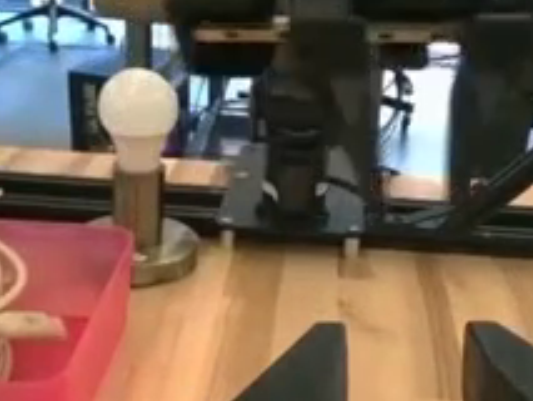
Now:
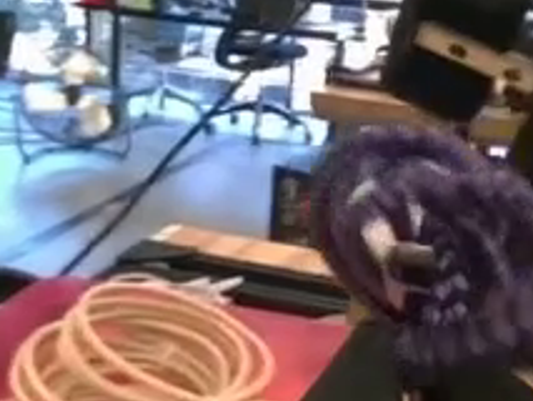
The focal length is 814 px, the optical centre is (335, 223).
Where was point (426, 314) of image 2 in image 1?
moved
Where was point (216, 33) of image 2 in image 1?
out of view
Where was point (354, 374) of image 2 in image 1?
on the gripper
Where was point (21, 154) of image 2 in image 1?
out of view
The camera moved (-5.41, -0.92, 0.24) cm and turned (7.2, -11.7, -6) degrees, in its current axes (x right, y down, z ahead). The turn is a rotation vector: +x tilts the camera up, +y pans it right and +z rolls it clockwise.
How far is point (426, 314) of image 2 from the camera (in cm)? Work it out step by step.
Match in image 1: it moved, so can't triangulate
Depth by eye ≈ 9.7 cm
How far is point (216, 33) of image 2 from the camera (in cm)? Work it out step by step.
Match in image 1: out of view, so can't triangulate
Depth by eye ≈ 414.4 cm
